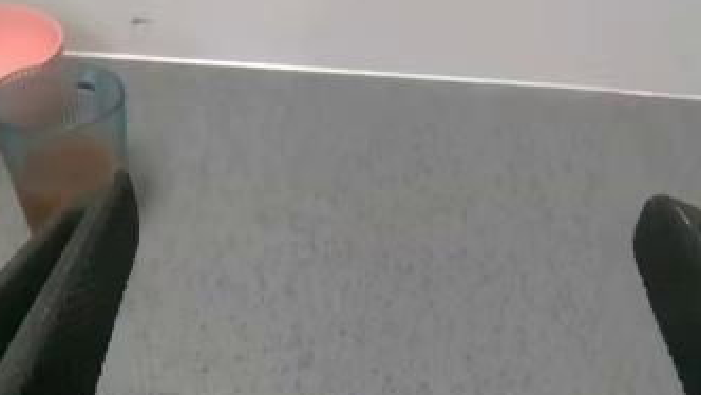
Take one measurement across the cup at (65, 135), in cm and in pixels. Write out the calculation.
Real span ≈ 7.7 cm
Endpoints: (5, 159), (125, 112)
Apparent span = √((125 − 5)² + (159 − 112)²) = 129 px
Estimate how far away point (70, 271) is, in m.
0.10
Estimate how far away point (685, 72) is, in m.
0.70
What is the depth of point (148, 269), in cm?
47.3
